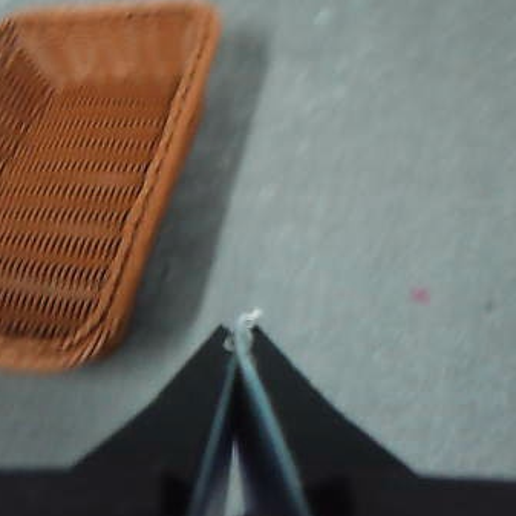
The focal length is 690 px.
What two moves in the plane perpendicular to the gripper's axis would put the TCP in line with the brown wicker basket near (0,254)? Shift 16.6 centimetres to the left and 12.9 centimetres down.
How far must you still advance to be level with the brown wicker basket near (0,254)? That'd be 31.1 centimetres.
